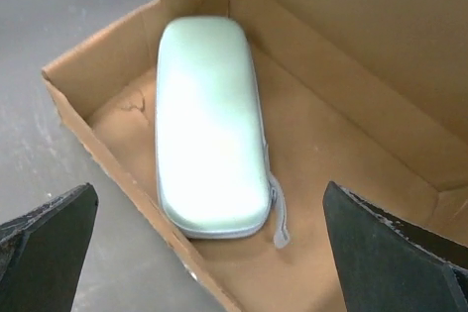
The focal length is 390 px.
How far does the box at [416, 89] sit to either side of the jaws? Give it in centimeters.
right 13.3 centimetres
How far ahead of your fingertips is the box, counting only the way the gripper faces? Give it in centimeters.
10.9 centimetres
